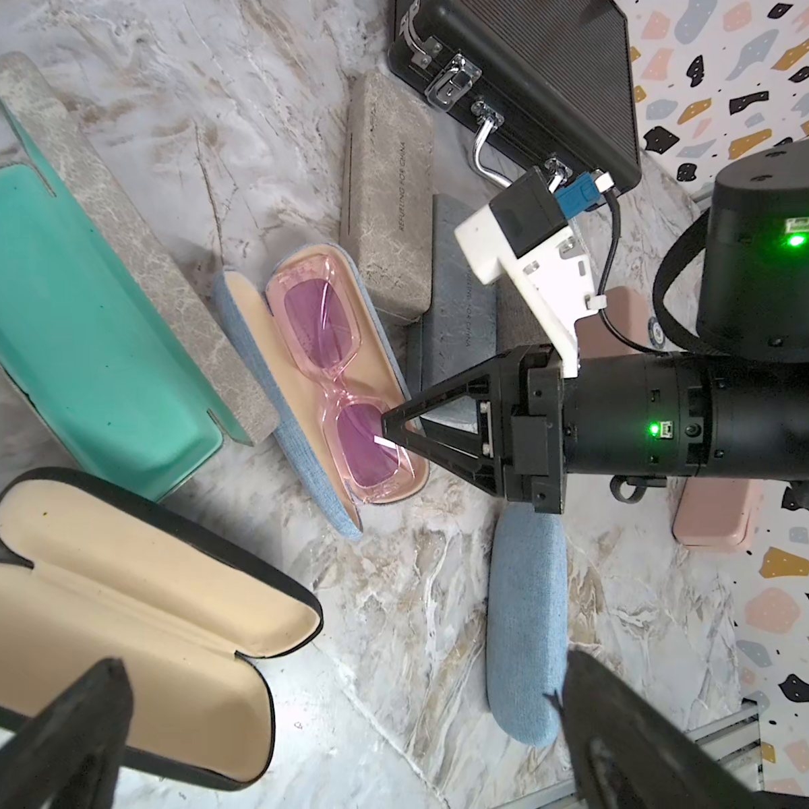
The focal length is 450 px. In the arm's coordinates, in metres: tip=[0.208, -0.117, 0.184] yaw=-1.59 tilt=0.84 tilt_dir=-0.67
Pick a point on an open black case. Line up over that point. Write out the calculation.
Open black case: pixel (111, 615)
Where the gripper would land: (159, 572)
Gap right in the picture ≈ -0.021 m
Gap up in the picture ≈ -0.017 m
Picture right, in the arm's axes = (cos(yaw), sin(yaw)) = (cos(-1.59), sin(-1.59)) = (-0.019, -1.000)
Picture up, in the arm's axes = (-sin(yaw), cos(yaw)) = (1.000, -0.019)
Move = gap right × picture right + gap up × picture up = -0.021 × (-0.019, -1.000) + (-0.017) × (1.000, -0.019) = (-0.017, 0.021) m
Target = tip + move = (0.208, -0.117) + (-0.017, 0.021) = (0.191, -0.096) m
Length of the move = √((-0.017)² + 0.021²) = 0.027 m
Lined up before moving (within 0.02 m)? 0.027 ≥ 0.02, so no
